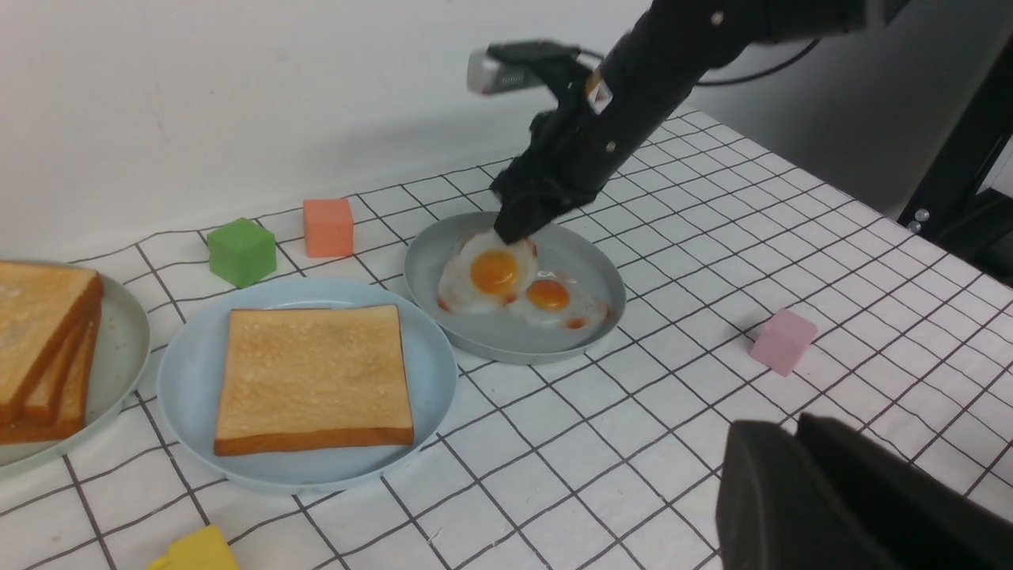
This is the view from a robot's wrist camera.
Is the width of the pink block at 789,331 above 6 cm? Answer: no
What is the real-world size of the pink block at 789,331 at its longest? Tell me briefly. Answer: I'd guess 5.2 cm.
